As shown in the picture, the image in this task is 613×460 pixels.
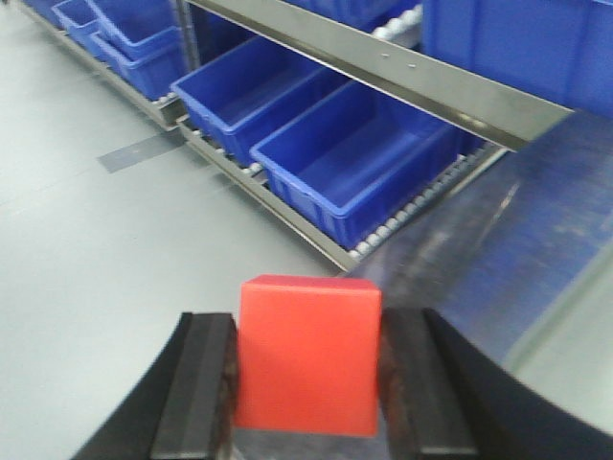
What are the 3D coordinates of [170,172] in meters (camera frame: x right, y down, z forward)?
(-0.534, -0.167, 1.890)

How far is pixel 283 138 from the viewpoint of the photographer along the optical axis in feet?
3.702

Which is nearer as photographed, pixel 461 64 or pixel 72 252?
pixel 461 64

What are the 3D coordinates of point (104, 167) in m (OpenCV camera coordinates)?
(-0.833, -0.195, 1.985)

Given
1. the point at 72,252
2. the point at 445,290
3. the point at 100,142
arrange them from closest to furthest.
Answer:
the point at 445,290
the point at 72,252
the point at 100,142

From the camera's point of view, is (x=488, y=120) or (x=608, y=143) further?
(x=488, y=120)

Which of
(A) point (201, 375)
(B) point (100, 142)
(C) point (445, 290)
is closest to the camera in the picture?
(A) point (201, 375)

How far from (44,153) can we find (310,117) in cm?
155.3

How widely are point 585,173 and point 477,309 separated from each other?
0.217 meters

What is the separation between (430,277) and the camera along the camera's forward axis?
0.409 m

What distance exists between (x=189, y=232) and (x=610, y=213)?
1418 millimetres

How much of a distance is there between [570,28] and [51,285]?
162.9 cm

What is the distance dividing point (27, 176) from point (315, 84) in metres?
1.450

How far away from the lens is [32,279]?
64.03 inches

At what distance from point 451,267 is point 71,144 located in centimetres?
210.7

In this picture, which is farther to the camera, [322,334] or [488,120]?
[488,120]

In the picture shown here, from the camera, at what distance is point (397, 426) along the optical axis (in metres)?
0.092

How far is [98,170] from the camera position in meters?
1.969

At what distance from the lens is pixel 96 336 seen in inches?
56.89

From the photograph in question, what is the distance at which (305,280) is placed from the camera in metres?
0.120

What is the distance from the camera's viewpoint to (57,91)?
2.447 meters

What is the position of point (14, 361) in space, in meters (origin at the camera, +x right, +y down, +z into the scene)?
(-0.859, 0.437, 1.416)

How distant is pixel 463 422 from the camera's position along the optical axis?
0.267ft
